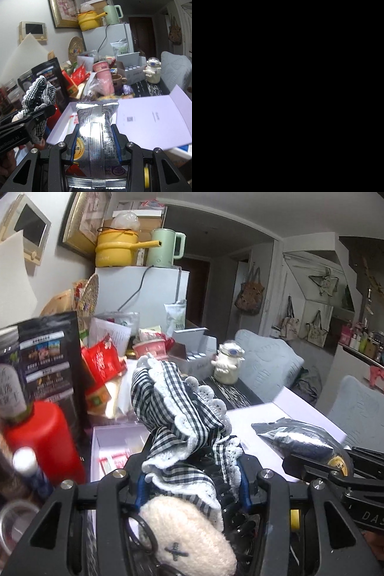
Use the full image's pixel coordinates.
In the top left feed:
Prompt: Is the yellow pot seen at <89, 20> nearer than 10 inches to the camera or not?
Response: No

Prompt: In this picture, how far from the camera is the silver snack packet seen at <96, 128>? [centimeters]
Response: 10.1 centimeters

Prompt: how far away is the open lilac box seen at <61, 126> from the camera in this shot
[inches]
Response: 14.0 inches

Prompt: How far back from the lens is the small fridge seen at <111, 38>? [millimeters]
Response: 825 millimeters

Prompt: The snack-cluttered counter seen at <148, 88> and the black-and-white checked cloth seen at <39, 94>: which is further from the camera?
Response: The snack-cluttered counter

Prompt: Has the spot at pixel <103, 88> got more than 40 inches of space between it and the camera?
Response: No

